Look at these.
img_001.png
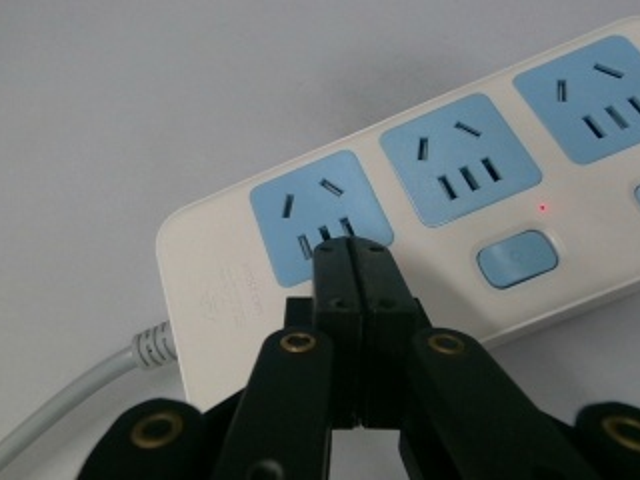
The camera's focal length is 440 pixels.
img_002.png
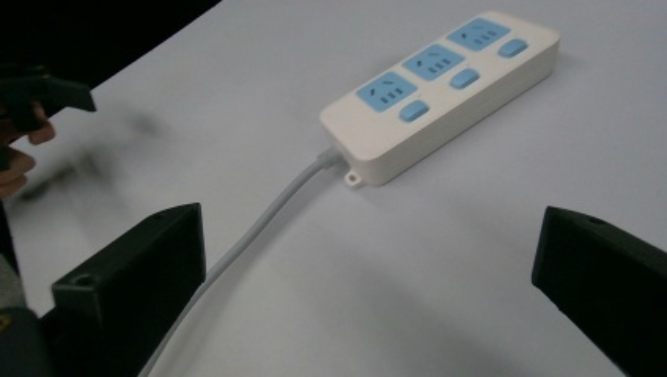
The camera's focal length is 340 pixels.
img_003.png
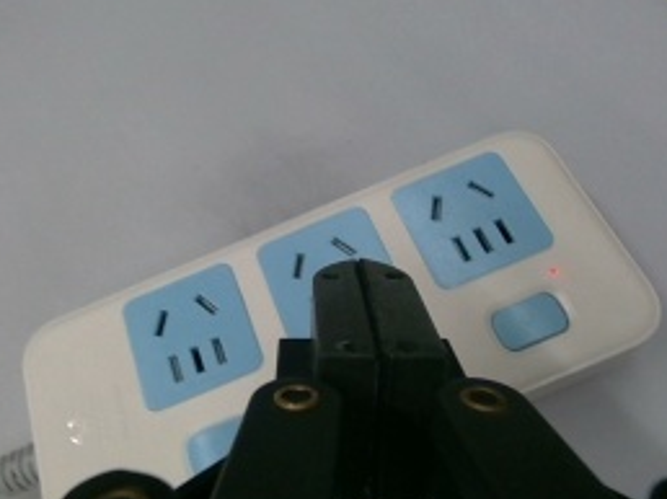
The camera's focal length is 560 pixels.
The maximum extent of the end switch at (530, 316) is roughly 0.019 m.
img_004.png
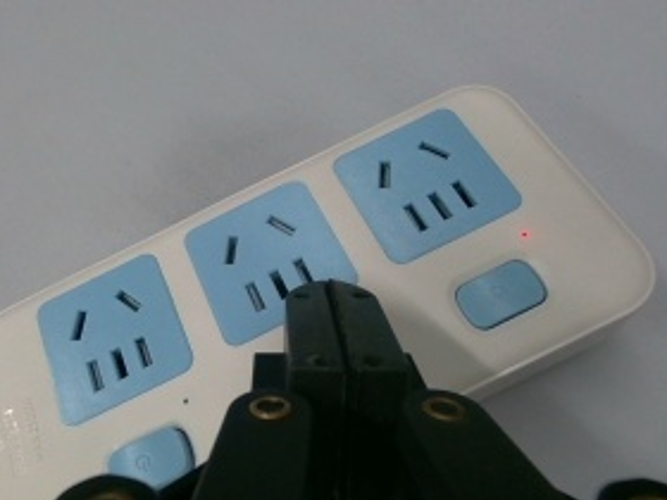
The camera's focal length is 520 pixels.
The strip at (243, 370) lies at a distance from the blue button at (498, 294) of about 0.058 m.
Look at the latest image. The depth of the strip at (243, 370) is 0.115 m.
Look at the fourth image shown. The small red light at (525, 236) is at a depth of 0.116 m.
